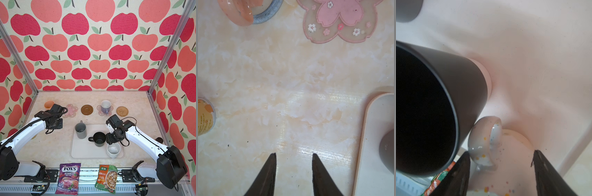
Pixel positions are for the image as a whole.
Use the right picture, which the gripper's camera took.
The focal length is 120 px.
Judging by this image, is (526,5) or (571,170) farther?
(571,170)

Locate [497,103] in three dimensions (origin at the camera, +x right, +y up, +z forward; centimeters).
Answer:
(0.5, -0.6, 16.9)

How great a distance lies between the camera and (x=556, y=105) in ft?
0.484

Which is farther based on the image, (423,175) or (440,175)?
(440,175)

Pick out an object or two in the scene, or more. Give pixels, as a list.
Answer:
- speckled cup (488, 141)
- black cup (405, 106)

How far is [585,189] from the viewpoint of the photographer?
0.560 ft

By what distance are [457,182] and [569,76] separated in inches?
5.77

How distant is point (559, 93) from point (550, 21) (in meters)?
0.080

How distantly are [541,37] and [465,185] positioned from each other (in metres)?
0.153

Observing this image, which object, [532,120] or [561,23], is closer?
[561,23]

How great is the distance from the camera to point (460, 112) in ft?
0.238

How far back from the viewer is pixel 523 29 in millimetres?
134

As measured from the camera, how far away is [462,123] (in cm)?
7.4

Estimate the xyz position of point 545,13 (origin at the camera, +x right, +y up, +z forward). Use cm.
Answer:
(5.8, 8.8, 12.3)

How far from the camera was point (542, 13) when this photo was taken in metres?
0.124

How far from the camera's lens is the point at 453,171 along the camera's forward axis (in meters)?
0.078

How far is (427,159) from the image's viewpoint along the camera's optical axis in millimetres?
89

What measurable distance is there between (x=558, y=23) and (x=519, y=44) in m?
0.046
